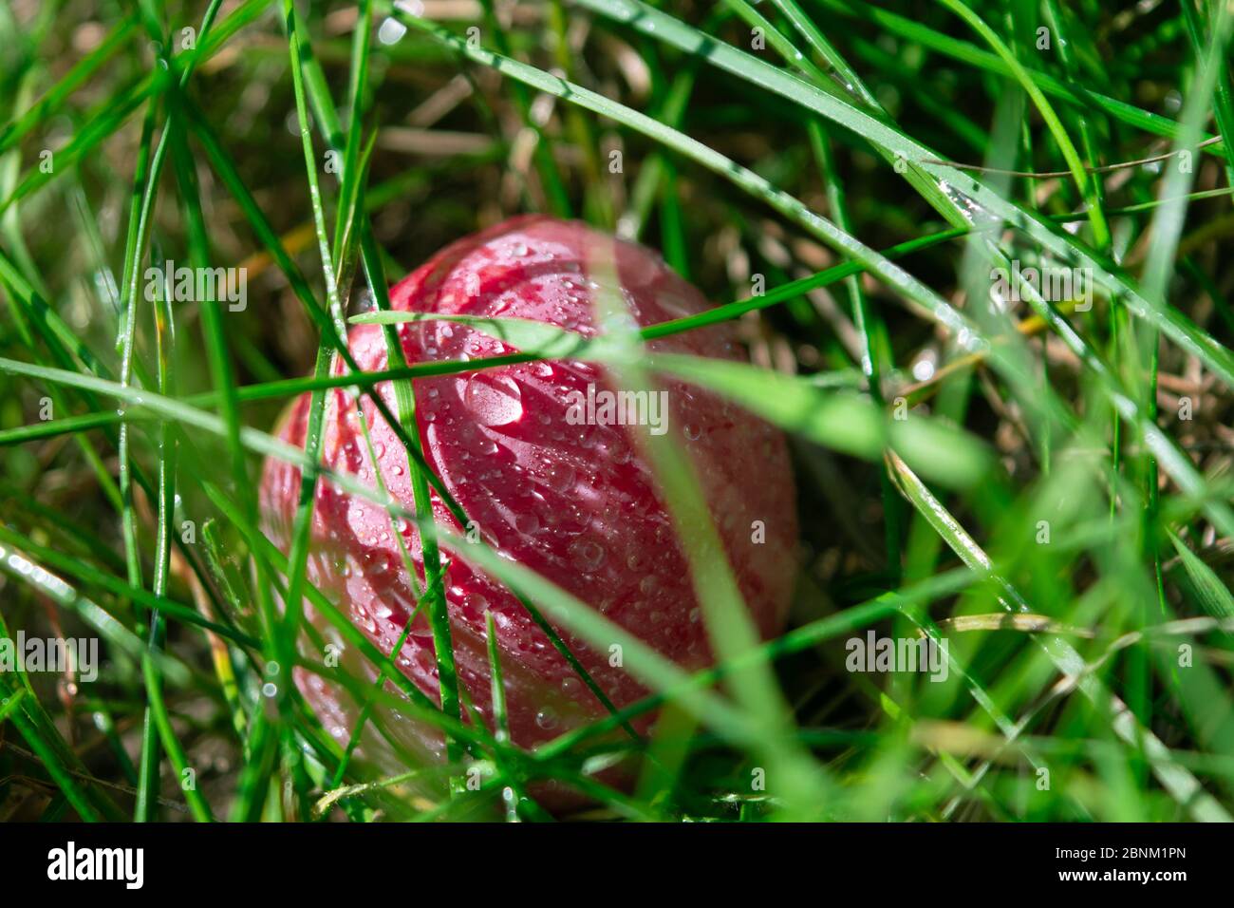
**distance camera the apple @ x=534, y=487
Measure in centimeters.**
17.1 cm

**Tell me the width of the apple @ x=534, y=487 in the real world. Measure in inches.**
2.8 in

